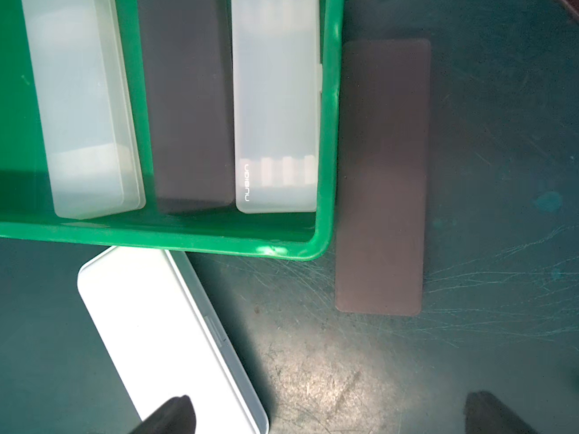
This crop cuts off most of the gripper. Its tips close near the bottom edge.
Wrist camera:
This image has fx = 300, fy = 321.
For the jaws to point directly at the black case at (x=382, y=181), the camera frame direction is up.
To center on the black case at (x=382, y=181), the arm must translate right.
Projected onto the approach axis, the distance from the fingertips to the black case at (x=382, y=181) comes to 16.1 cm.
